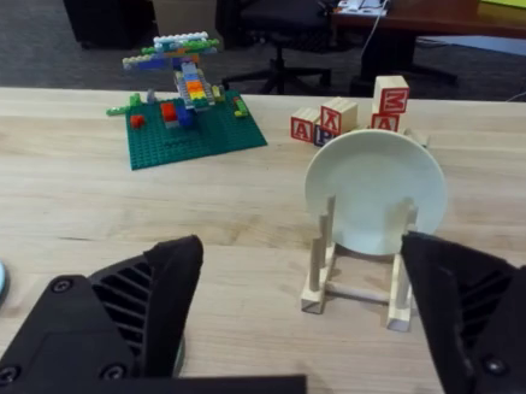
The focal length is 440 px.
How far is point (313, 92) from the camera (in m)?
2.458
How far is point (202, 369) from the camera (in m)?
0.312
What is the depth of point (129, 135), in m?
0.557
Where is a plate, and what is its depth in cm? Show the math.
Pixel: (372, 169)
Opposite edges: (306, 192), (445, 192)
Size in the image = 445 - 306 = 139 px
Real size: about 10.9 cm
Distance from the camera = focal length * real size / size in the image = 440 * 10.9 / 139 = 34.5 cm
